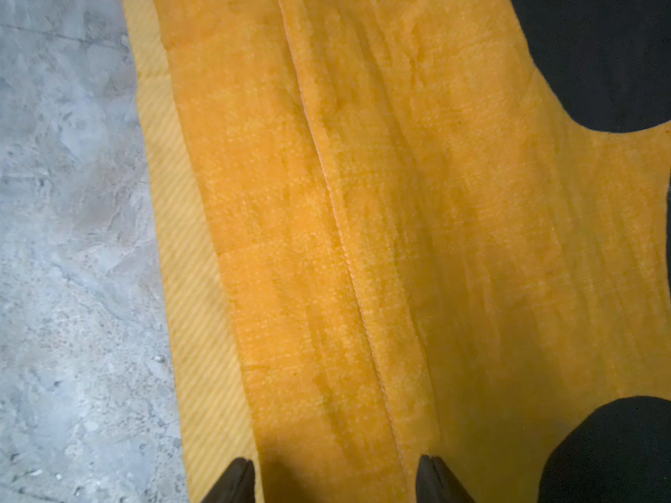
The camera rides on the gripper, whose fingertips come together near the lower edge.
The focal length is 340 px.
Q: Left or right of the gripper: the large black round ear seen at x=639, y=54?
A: right
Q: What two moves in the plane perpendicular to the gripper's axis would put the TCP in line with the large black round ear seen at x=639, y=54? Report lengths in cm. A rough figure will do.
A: right by 13; up by 11
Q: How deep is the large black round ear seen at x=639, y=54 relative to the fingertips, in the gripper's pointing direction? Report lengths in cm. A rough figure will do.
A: 11
